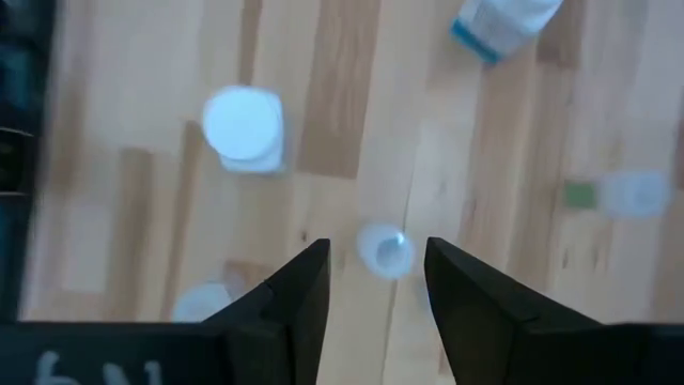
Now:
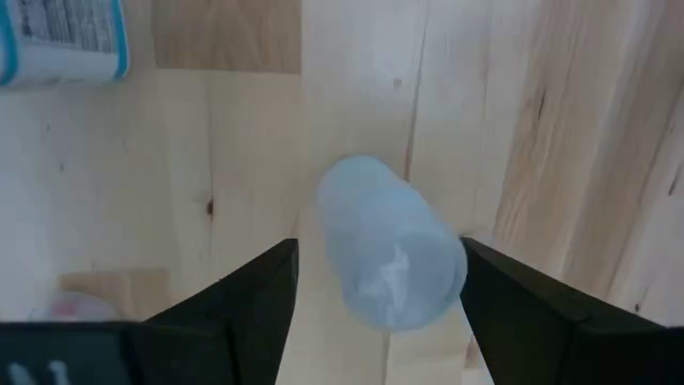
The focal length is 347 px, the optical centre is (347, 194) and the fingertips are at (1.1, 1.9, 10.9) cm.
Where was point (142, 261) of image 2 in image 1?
[264, 259]
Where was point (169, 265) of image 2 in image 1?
[275, 262]
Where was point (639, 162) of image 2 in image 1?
[539, 244]
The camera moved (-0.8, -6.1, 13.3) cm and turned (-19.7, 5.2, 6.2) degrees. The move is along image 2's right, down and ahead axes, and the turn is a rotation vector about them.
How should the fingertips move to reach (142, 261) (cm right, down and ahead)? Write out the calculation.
Same point in image 1: (264, 259)
Lens distortion: small
With the camera's turn undone = (264, 259) rotated by (19.7, -5.2, -6.2) degrees = (232, 149)
Parallax in y = 149 − 261 = -112 px
Pixels from centre = 149 − 194 = -45 px
Depth = (focal length × move down − pixels from centre × move ahead) / parallax = (347 × (-6.1) − (-45) × 13.3) / (-112) = (-2116.7 − (-598.5)) / (-112) = -1518.2 / (-112) = 13.6 cm
Right of the camera = (x − centre x) × depth / focal length = (142 − 347) × 13.6 / 347 = -8.0 cm
Down from the camera = (y − centre y) × depth / focal length = (261 − 194) × 13.6 / 347 = 2.6 cm
From the fingertips = (right, down, depth) − fingertips = (-8.0, 2.6, 13.6) − (1.1, 1.9, 10.9) = (-9.1, 0.7, 2.7) cm
Would the fingertips close on that exact spot? no
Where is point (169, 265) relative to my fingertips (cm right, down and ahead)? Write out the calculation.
Same point in image 1: (275, 262)
Lens distortion: small
With the camera's turn undone = (275, 262) rotated by (19.7, -5.2, -6.2) degrees = (244, 151)
Parallax in y = 151 − 265 = -114 px
Pixels from centre = 151 − 194 = -43 px
Depth = (focal length × move down − pixels from centre × move ahead) / parallax = (347 × (-6.1) − (-43) × 13.3) / (-114) = (-2116.7 − (-571.9)) / (-114) = -1544.8 / (-114) = 13.6 cm
Right of the camera = (x − centre x) × depth / focal length = (169 − 347) × 13.6 / 347 = -7.0 cm
Down from the camera = (y − centre y) × depth / focal length = (265 − 194) × 13.6 / 347 = 2.8 cm
From the fingertips = (right, down, depth) − fingertips = (-7.0, 2.8, 13.6) − (1.1, 1.9, 10.9) = (-8.1, 0.9, 2.7) cm
Would the fingertips close on that exact spot? no
